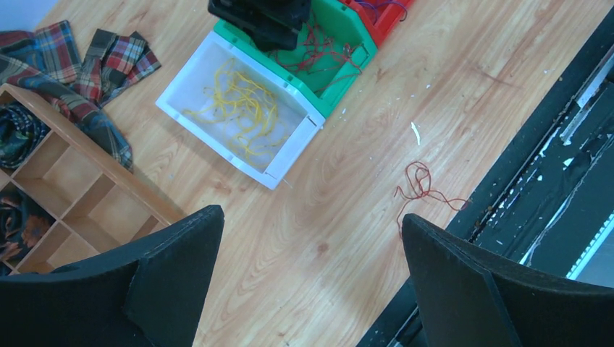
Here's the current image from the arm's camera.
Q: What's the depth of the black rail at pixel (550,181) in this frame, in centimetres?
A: The black rail at pixel (550,181) sits about 42.1 centimetres away.
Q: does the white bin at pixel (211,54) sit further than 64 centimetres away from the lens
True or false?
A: False.
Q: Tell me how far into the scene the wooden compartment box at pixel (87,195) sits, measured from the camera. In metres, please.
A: About 0.407 metres.
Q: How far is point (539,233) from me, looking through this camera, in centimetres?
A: I'd estimate 41.4 centimetres.
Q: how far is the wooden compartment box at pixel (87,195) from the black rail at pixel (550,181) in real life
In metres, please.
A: It's about 0.621 metres.
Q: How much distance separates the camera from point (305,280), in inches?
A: 17.1 inches or so.
